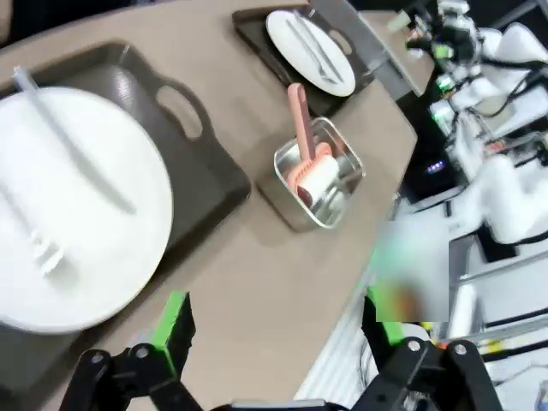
Quick one: depth of point (33, 193), in mm? Answer in a sentence.
=> I'd say 234 mm.
I'm checking: point (249, 62) further than 700 mm from the camera?
=> No
What is the distance between the camera and point (473, 321), in mm? Tell me briefly.
=> 1039 mm or so.
Any idea how far point (69, 113) is from point (33, 193), in mm? Tell me briefly.
=> Looks like 97 mm.
What is the depth value of point (145, 176), in mm? Answer in a sentence.
=> Point (145, 176) sits about 313 mm away.
is point (313, 329) further away than 700 mm from cam
=> No
How far does the camera sit from point (69, 113), in mm? Tell me briefly.
=> Close to 273 mm.
